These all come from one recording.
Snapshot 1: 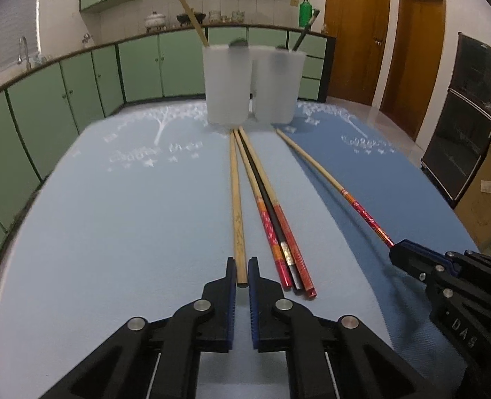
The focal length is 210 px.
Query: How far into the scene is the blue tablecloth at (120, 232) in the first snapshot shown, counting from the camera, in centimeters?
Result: ~16.2 centimetres
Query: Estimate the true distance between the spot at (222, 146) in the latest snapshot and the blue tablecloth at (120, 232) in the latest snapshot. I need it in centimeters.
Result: ~16.3 centimetres
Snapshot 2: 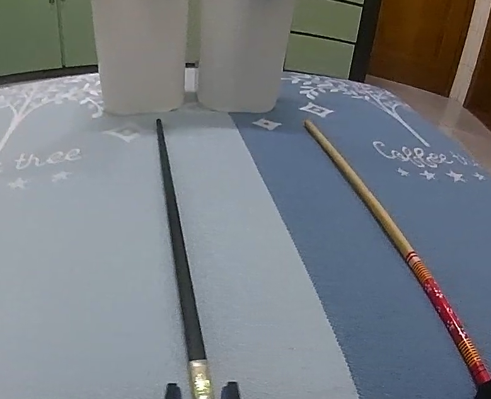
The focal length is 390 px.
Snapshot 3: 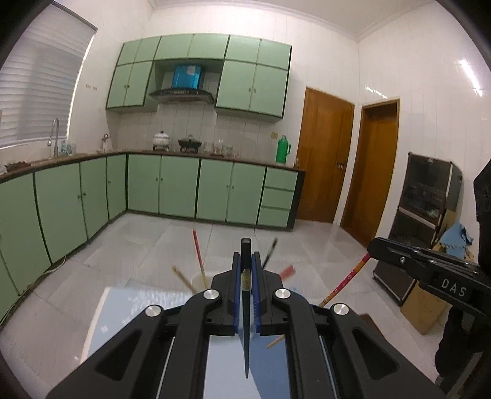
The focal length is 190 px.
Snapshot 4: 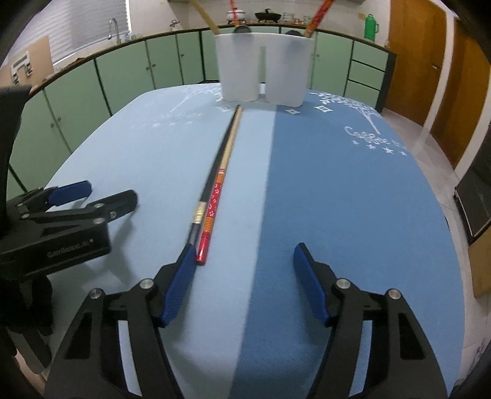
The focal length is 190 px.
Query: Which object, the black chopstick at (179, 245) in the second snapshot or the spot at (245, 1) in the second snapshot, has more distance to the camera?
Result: the spot at (245, 1) in the second snapshot
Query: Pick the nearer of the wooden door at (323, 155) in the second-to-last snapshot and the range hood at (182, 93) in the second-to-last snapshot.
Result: the range hood
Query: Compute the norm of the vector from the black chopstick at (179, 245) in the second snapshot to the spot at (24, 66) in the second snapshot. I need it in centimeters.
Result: ~229.2 centimetres
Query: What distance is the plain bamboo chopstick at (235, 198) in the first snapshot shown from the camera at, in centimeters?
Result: ~19.0 centimetres
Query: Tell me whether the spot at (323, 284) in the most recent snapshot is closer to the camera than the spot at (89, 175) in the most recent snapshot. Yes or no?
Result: yes
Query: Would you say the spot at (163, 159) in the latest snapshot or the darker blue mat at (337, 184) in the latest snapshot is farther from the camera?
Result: the spot at (163, 159) in the latest snapshot
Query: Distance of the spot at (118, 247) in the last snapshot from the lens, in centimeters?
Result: ~12.4 centimetres
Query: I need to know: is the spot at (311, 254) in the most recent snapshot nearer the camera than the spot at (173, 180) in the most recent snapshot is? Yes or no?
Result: yes
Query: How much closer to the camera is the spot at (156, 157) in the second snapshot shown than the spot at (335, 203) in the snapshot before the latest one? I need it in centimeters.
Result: 261.8 centimetres
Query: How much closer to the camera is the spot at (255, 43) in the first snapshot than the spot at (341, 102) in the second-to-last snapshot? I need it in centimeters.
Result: 75.8 centimetres
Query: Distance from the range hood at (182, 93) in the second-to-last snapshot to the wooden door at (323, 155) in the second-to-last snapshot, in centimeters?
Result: ~213.6 centimetres
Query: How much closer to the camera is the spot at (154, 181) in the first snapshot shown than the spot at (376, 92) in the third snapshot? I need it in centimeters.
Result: 165.3 centimetres
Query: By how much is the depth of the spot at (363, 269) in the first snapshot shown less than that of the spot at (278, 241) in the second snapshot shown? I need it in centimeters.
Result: 3.7 centimetres
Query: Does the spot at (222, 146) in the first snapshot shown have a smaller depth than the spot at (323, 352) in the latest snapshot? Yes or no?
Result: no
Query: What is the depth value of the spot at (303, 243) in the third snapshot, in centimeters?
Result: ~207.3 centimetres
